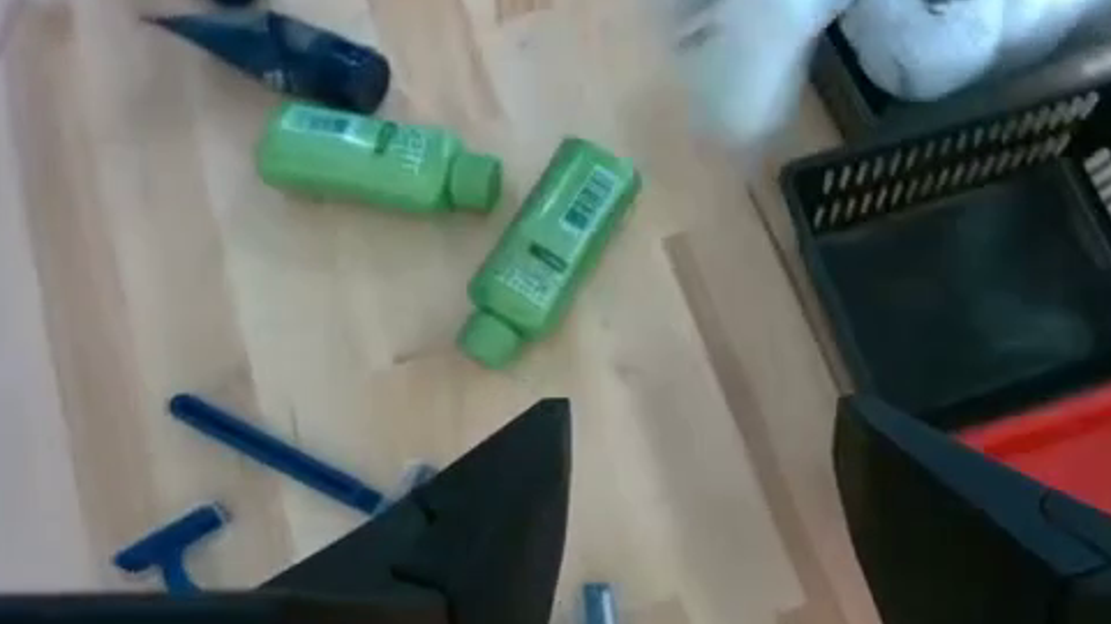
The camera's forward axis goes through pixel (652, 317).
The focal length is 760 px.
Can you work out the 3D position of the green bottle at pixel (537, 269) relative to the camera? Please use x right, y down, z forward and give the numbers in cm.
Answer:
-4.3, -1.6, 29.1
